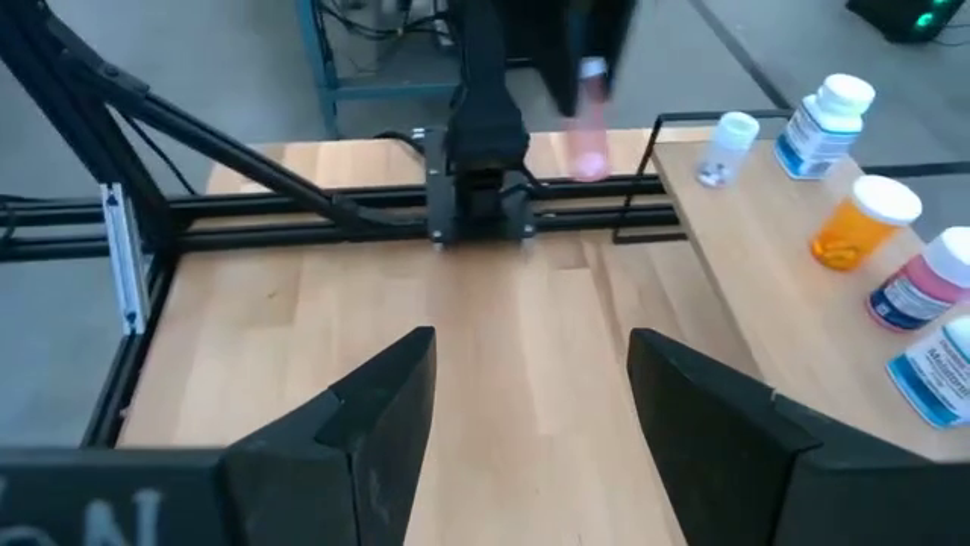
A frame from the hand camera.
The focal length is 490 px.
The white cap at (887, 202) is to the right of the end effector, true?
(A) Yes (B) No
A
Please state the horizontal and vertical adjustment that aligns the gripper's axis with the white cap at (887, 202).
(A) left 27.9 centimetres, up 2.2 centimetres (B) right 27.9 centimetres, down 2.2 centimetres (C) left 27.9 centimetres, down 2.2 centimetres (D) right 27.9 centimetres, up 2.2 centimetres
B
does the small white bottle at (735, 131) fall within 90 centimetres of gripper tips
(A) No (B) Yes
B
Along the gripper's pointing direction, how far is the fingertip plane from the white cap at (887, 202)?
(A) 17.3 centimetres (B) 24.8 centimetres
B
